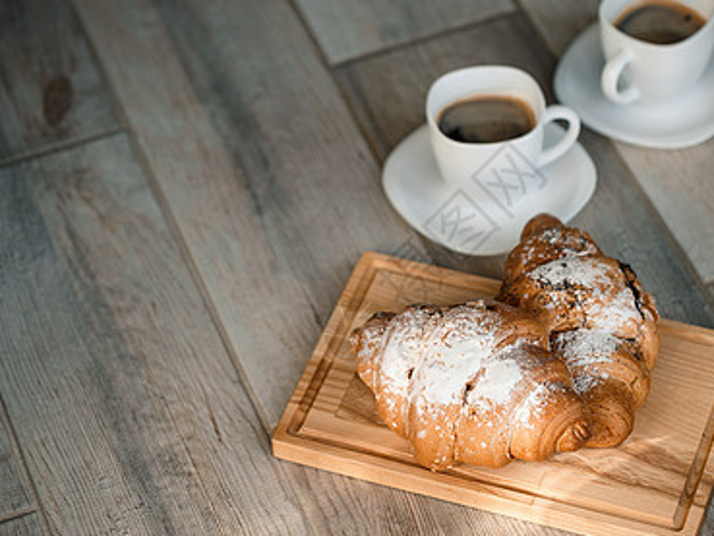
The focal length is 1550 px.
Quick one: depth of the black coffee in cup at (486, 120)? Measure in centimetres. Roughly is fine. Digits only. 103
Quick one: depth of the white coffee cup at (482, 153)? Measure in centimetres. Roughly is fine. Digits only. 100
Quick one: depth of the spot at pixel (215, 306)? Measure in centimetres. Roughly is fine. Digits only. 103
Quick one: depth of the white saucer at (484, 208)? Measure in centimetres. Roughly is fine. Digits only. 105
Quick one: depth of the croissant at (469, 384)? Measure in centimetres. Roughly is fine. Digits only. 88
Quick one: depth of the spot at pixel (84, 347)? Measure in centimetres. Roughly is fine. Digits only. 102
